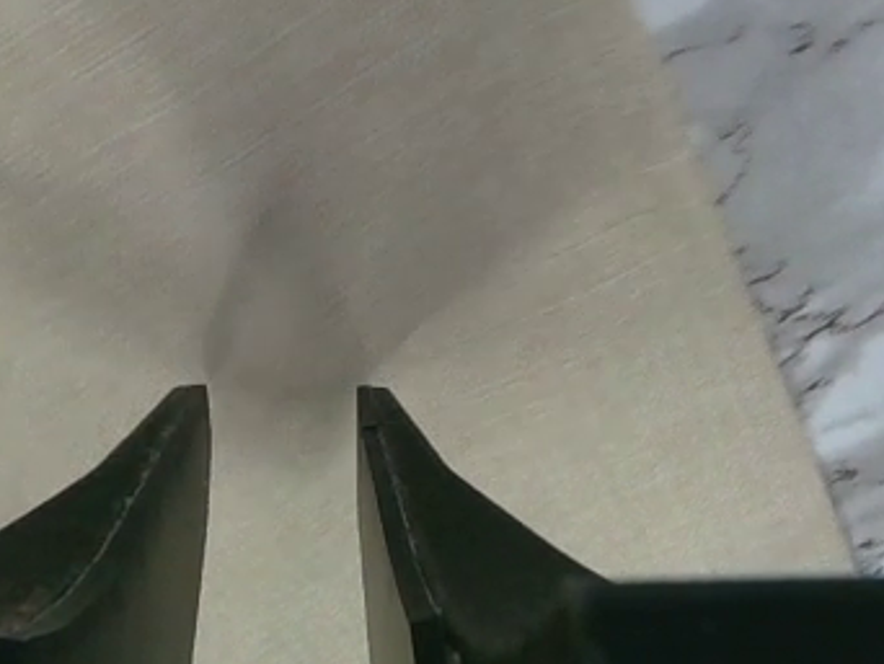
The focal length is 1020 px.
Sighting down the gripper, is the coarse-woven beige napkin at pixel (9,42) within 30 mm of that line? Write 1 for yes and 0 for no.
0
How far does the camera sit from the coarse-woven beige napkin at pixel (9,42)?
130 mm
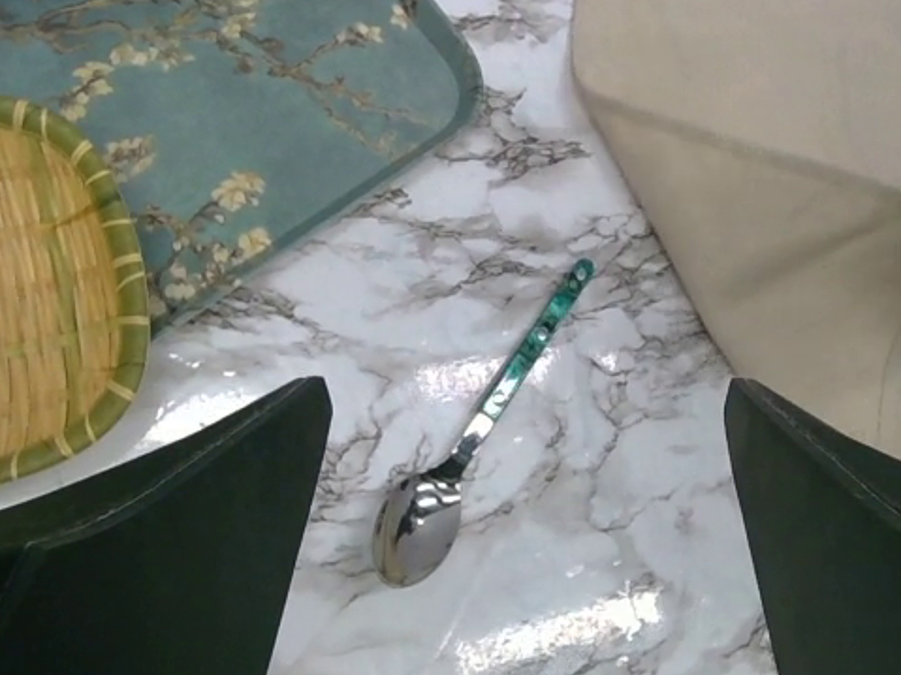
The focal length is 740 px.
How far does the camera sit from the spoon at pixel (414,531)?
353 mm
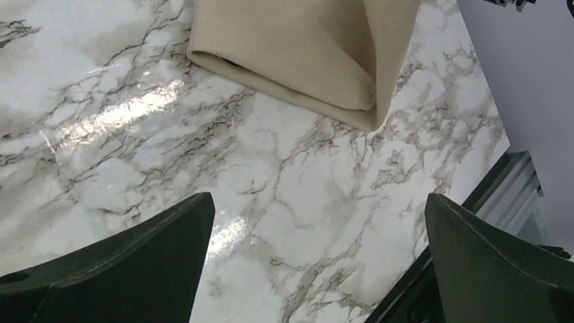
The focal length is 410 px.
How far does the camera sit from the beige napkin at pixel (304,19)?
439 mm
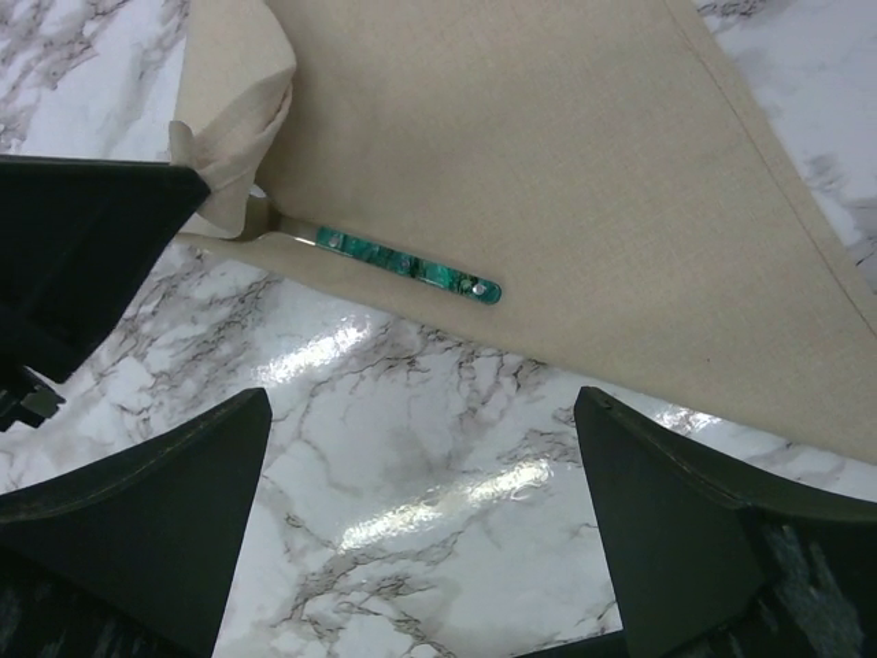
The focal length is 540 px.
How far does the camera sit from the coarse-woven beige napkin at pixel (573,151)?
289 mm
